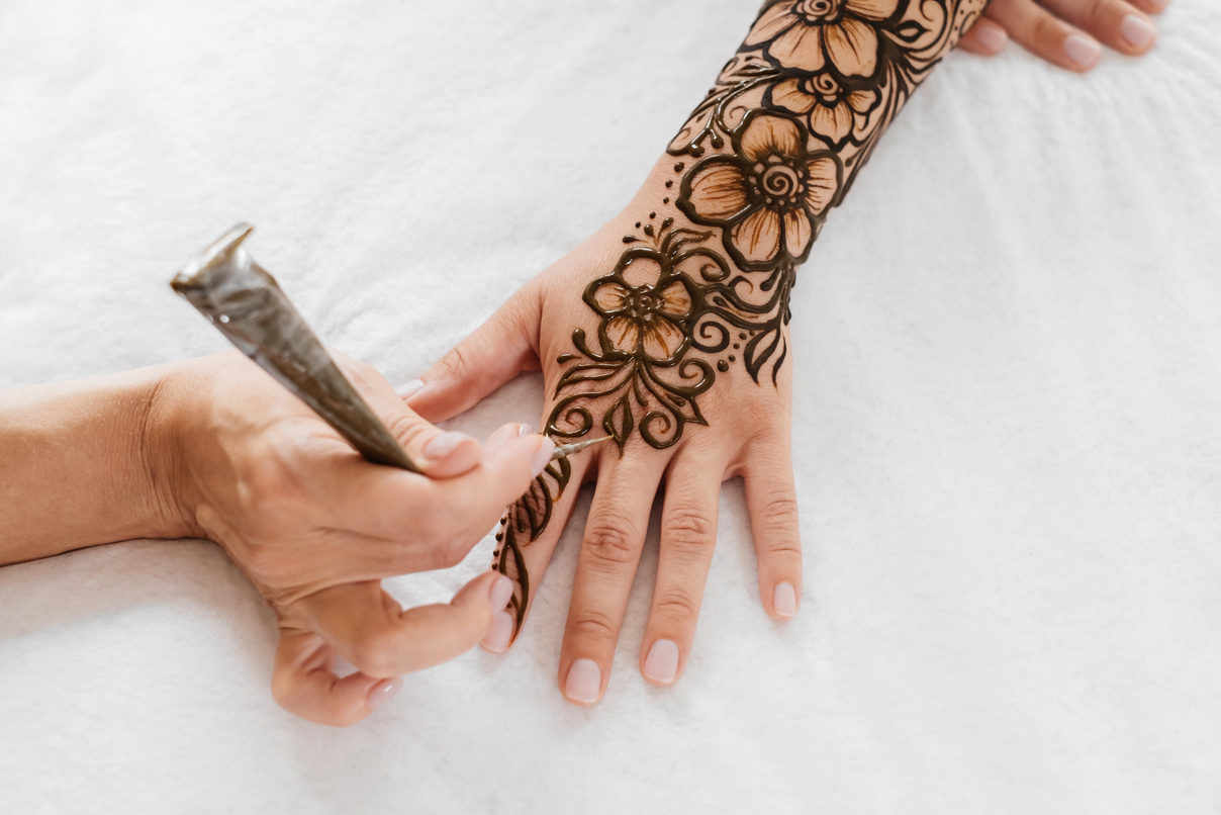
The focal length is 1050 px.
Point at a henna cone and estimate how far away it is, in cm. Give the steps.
Pixel: (282, 341)
Endpoints: (199, 256), (411, 470)
Apparent size = √((411 − 199)² + (470 − 256)²) = 301 px
True size ≈ 9.5 cm
Depth = focal length × true size / apparent size = 1050 × 9.5 / 301 = 33.1 cm
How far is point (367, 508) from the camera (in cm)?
39.6
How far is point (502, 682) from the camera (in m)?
0.470
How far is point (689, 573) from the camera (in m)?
0.492
